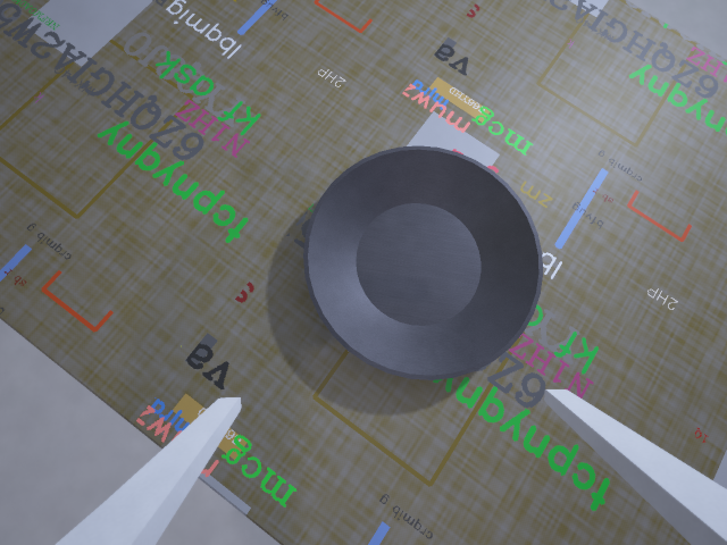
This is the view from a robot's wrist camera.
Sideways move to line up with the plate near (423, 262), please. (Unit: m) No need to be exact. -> right: 0.04 m
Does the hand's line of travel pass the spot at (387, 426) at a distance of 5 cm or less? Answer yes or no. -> no
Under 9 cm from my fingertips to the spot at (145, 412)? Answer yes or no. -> no
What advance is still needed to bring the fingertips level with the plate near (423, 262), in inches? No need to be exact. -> 6 in
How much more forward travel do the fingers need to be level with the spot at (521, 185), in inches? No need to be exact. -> 7 in
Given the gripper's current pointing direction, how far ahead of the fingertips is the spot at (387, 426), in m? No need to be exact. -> 0.12 m
